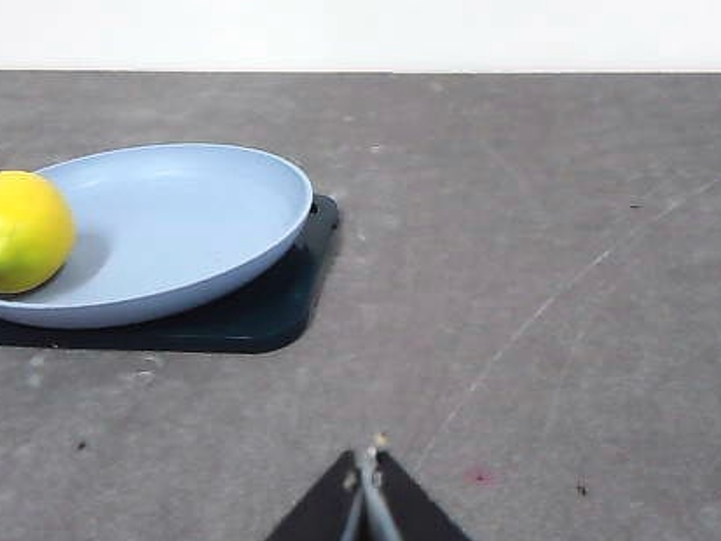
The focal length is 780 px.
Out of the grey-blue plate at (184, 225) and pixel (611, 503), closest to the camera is pixel (611, 503).
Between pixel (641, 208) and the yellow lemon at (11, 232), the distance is 35.7 cm.
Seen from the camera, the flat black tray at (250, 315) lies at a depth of 38.4 cm.
